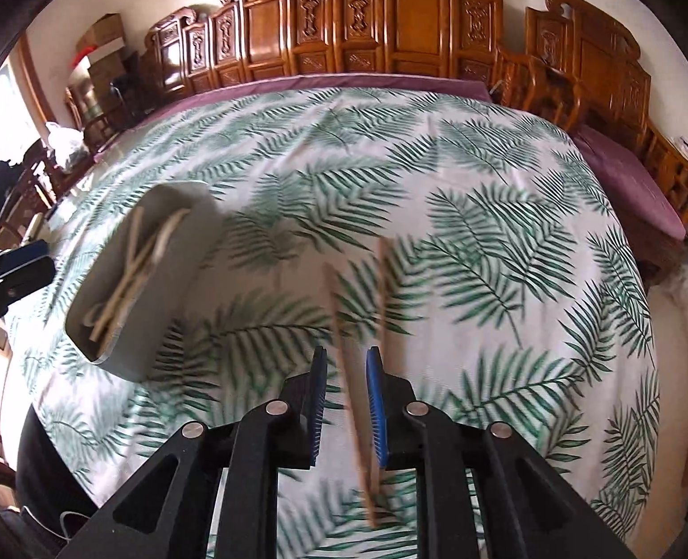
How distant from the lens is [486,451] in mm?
58

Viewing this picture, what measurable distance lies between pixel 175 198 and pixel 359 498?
35.2 centimetres

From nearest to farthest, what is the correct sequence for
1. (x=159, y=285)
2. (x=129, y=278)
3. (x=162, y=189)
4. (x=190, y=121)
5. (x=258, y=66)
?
1. (x=159, y=285)
2. (x=129, y=278)
3. (x=162, y=189)
4. (x=190, y=121)
5. (x=258, y=66)

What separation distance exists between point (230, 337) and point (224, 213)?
0.160 metres

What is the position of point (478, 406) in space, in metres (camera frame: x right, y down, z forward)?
(0.094, 0.088, 0.160)

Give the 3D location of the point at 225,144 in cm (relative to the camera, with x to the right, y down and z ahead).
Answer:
(-20.6, -23.5, 40.4)

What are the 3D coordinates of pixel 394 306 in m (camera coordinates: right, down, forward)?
(0.039, 0.020, 0.211)

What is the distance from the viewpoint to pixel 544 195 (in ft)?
0.890

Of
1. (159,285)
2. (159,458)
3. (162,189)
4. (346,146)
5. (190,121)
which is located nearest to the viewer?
(159,458)

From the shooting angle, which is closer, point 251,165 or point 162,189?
point 162,189

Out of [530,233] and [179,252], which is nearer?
[179,252]

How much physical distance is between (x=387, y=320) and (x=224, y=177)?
0.299 meters

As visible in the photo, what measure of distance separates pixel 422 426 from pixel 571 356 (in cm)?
19.5

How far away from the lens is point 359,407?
171 millimetres

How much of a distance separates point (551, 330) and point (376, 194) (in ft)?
0.720

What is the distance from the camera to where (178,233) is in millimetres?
210

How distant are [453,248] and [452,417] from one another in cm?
14.6

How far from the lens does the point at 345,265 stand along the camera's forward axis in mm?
236

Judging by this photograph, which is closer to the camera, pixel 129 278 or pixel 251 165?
pixel 129 278

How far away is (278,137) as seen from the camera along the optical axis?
38.8cm

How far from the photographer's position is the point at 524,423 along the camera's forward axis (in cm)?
14.7

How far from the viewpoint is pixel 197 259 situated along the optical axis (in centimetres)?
24.4

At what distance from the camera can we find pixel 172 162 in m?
0.410
